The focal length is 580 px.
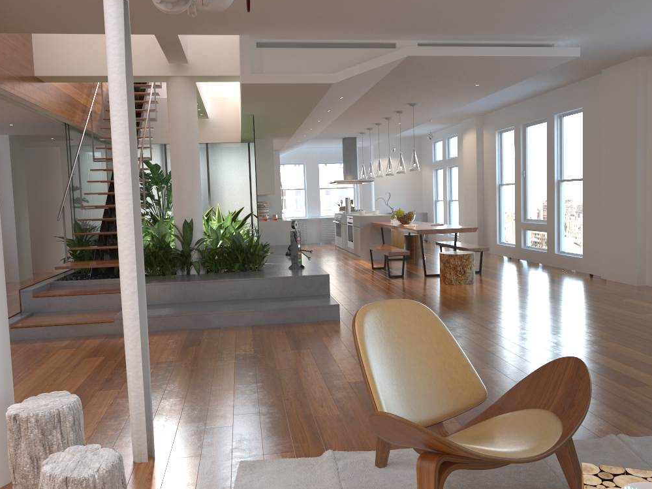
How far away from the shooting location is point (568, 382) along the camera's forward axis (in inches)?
83.9

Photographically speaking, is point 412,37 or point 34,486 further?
point 412,37

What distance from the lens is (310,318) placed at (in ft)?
18.2

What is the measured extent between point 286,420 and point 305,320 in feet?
8.14

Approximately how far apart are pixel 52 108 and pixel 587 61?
6.33 metres

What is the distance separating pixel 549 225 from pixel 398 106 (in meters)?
3.05

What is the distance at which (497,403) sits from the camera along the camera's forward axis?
7.54 ft

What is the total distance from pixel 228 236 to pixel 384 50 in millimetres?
3182

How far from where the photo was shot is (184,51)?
591 centimetres

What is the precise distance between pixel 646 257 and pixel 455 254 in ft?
7.35

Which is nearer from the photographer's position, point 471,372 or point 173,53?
point 471,372

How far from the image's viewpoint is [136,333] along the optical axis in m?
2.59

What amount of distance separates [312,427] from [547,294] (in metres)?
4.50

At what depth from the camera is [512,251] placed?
10426mm

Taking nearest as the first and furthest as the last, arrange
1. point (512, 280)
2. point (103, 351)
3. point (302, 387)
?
point (302, 387) < point (103, 351) < point (512, 280)

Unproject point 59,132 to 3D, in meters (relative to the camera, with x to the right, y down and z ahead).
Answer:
(-4.21, -1.76, 9.13)

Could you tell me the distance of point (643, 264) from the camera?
6.96m

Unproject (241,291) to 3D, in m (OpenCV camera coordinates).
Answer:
(-0.88, 0.49, 6.03)

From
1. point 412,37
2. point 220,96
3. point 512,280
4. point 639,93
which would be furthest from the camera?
point 220,96

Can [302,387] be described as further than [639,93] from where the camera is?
No

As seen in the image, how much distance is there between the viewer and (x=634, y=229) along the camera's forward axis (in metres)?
6.97

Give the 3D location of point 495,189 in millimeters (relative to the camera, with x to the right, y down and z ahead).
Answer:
(3223, -1041, 10981)

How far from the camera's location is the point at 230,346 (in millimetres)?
4713
